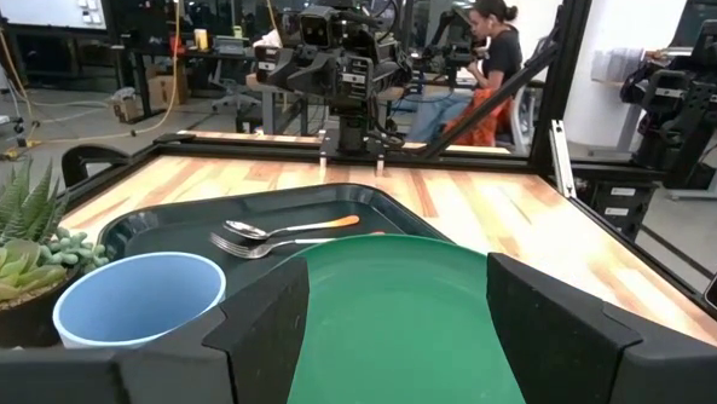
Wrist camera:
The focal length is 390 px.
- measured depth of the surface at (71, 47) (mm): 4124
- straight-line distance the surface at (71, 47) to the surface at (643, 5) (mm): 5812
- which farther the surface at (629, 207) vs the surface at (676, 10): surface at (676, 10)
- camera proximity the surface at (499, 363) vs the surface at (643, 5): surface at (499, 363)
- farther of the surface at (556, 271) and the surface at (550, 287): surface at (556, 271)
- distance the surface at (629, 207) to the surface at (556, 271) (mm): 481
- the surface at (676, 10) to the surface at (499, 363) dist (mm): 4825
